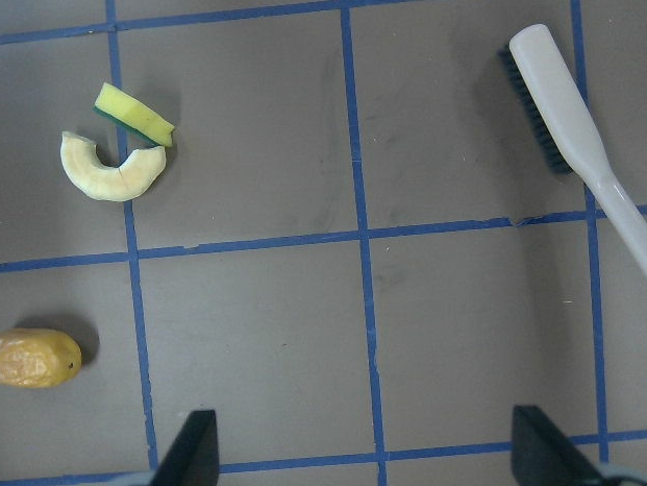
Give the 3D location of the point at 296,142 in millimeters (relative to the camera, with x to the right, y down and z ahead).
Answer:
(-28, -104, 503)

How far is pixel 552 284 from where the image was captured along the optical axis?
19.89 inches

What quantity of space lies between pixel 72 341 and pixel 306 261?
253 millimetres

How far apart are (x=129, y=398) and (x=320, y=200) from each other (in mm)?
295

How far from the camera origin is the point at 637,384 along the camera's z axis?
1.668 feet

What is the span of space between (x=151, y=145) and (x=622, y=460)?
23.68 inches

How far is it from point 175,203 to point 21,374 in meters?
0.22

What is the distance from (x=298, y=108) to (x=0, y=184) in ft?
1.07

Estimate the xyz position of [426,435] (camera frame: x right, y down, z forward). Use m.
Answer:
(0.110, 0.206, 0.515)

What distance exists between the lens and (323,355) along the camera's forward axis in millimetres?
513

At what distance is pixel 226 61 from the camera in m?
0.50

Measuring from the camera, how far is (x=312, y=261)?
50.8 cm

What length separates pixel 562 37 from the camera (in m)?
0.49

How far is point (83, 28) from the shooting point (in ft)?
1.65

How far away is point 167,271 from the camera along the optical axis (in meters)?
0.51

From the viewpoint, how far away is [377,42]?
49.6 cm

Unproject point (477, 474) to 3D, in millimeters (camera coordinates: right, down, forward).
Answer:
(165, 248, 516)

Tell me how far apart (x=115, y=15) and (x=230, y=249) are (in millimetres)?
270
